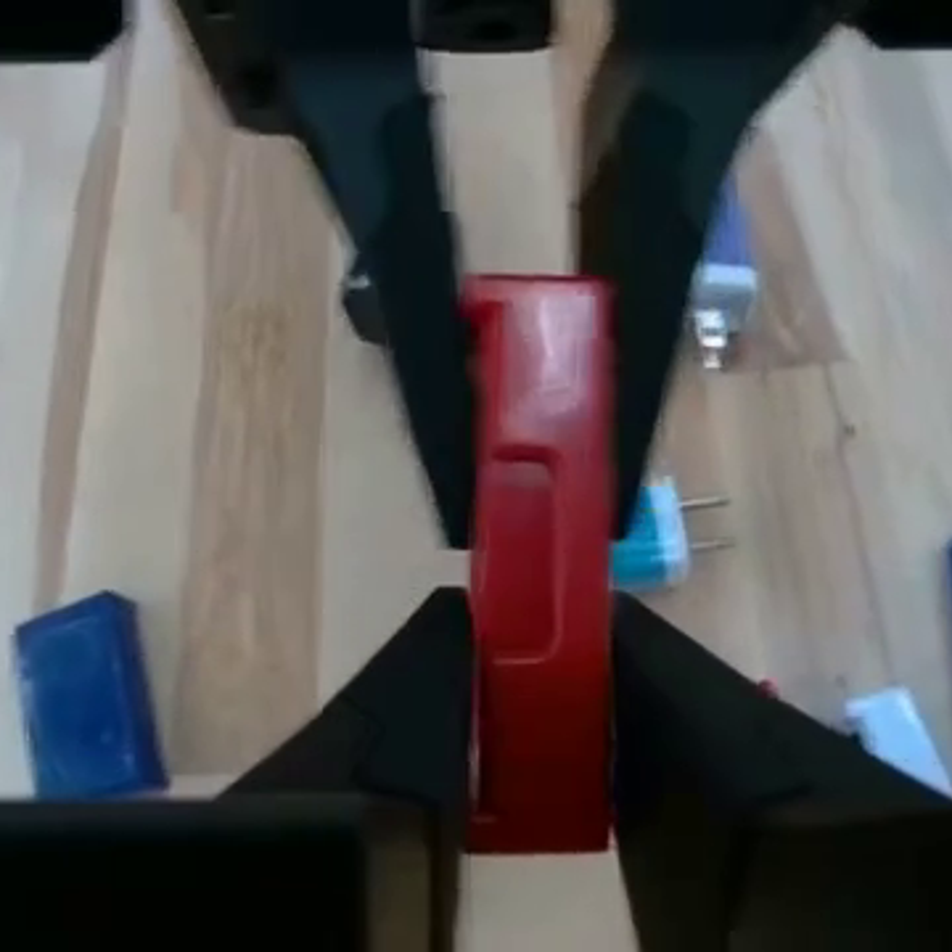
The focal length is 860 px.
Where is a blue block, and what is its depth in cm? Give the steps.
Pixel: (93, 749)
Edge pixels: (26, 712), (145, 688)
Apparent size = √((145 - 26)² + (712 - 688)²) = 121 px
True size ≈ 3.6 cm
Depth = focal length × true size / apparent size = 860 × 3.6 / 121 = 25.6 cm
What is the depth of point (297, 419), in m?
0.296
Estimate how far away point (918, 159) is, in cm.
29.2
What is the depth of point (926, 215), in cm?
28.4
